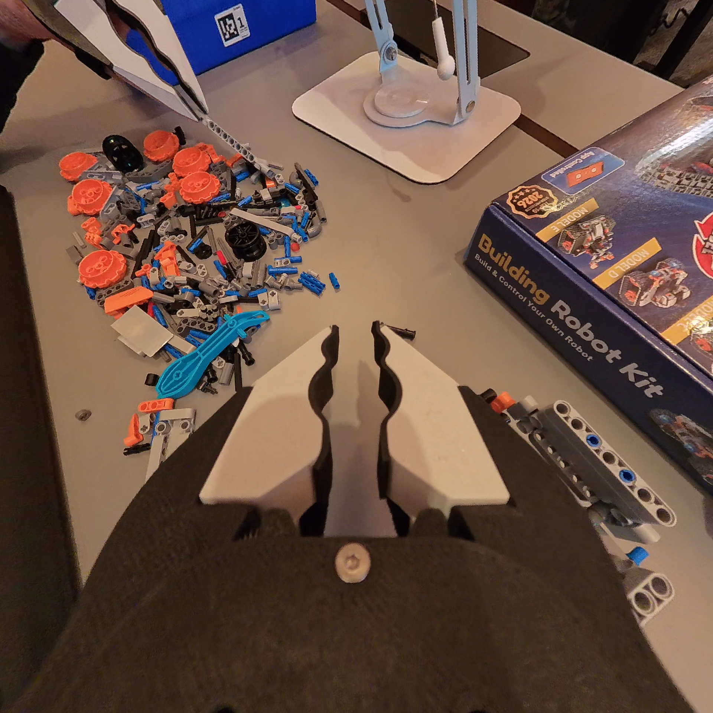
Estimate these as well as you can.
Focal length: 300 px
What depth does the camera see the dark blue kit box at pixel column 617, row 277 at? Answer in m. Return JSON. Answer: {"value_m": 0.170}
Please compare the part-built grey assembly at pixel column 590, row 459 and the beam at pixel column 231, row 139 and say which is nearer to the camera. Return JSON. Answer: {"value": "part-built grey assembly"}
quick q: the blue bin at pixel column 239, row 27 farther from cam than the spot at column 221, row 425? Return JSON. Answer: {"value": true}
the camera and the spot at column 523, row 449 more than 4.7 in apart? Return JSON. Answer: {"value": false}
